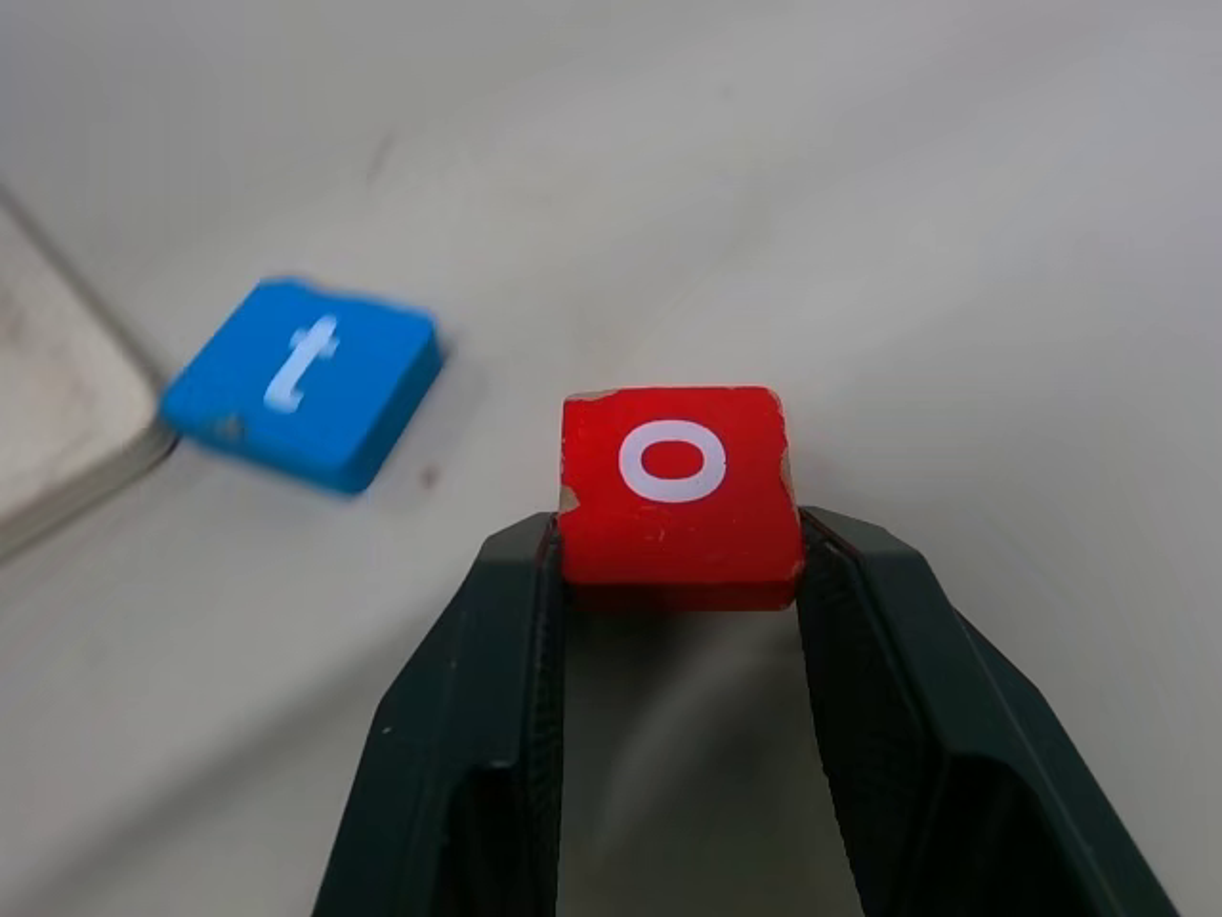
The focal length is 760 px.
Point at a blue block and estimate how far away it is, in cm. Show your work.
Pixel: (312, 381)
Opposite edges: (208, 342), (410, 412)
Size in the image = √((410 - 208)² + (412 - 342)²) = 214 px
Real size ≈ 3.4 cm
Depth = focal length × real size / size in the image = 760 × 3.4 / 214 = 12.1 cm
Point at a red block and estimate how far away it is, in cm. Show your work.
Pixel: (676, 495)
Opposite edges: (562, 498), (793, 498)
Size in the image = 793 - 562 = 231 px
Real size ≈ 2.8 cm
Depth = focal length × real size / size in the image = 760 × 2.8 / 231 = 9.2 cm
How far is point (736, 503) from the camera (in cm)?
9.2
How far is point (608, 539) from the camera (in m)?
0.090
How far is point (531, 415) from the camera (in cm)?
11.6
